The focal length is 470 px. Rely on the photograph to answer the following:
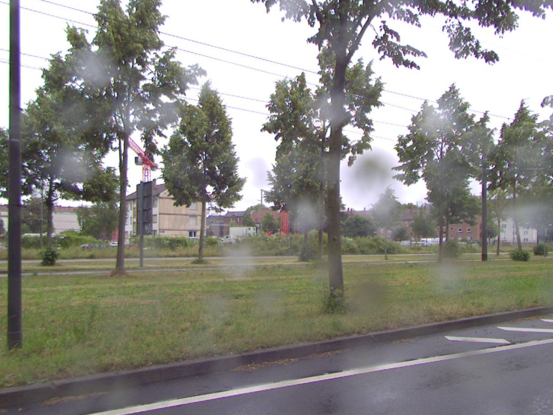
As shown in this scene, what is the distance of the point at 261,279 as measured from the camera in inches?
616

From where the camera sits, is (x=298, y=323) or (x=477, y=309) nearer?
(x=298, y=323)

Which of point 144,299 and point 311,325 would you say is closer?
point 311,325

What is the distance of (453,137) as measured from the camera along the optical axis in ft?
91.8

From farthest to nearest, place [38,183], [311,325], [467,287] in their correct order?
[38,183] > [467,287] > [311,325]

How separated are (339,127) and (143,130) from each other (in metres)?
13.1

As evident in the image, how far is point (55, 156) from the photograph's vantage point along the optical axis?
25.1m

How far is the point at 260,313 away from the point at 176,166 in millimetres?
24180

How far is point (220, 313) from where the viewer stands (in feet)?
27.9

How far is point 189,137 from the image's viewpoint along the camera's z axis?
3155 cm

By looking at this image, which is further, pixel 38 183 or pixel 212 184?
pixel 212 184

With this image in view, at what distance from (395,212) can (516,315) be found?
122 ft

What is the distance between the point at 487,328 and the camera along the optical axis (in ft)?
26.2

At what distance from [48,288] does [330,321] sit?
30.8ft

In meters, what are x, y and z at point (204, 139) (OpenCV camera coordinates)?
(-5.20, -4.60, 33.33)

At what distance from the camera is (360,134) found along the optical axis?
83.4 ft

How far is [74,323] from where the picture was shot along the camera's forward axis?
23.6 feet

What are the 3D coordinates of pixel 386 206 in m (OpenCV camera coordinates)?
(10.11, -0.09, 44.59)

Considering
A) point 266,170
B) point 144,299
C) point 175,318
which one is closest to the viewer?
point 175,318

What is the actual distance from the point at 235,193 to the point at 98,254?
13675 mm

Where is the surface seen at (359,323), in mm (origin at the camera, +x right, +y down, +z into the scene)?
(1267, 1724, 7262)

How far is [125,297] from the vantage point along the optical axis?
35.2 ft

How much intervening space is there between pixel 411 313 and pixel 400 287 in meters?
5.01
